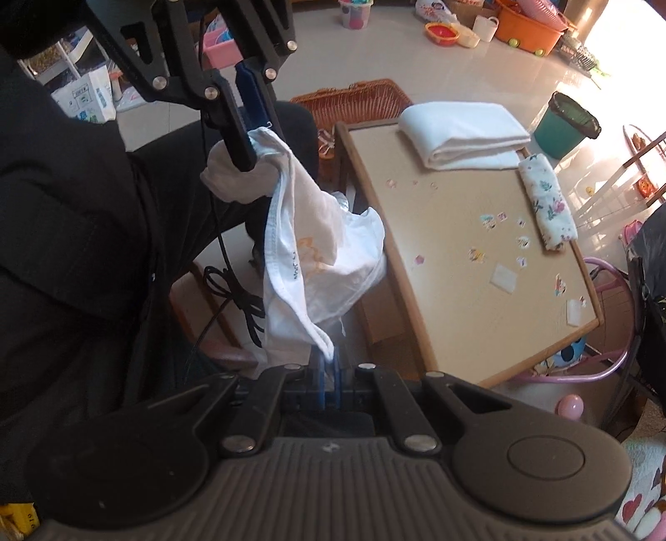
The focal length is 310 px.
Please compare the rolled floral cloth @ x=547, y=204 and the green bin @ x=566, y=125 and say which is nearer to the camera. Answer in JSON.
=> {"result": "rolled floral cloth"}
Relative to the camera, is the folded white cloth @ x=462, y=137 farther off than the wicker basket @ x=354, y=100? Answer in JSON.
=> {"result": false}
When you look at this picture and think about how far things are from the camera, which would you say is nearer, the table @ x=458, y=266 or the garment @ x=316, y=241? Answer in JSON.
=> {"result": "garment"}
